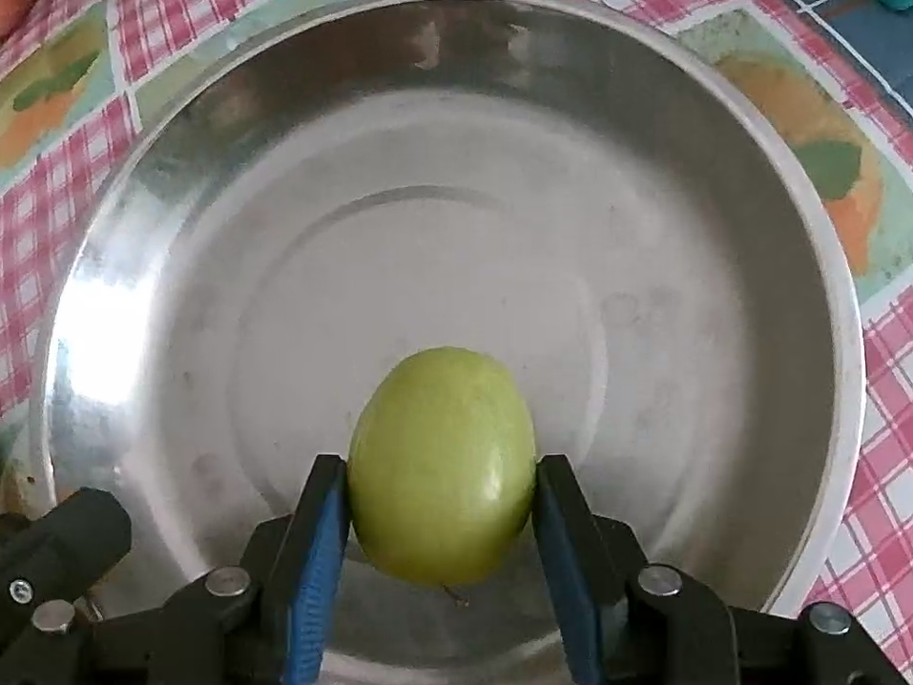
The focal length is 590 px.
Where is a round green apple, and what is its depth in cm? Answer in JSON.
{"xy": [440, 456], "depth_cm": 10.9}
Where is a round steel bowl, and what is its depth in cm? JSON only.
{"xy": [520, 176], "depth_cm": 17.3}
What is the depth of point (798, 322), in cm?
12.0
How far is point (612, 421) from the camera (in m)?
0.146
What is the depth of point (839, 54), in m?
0.163
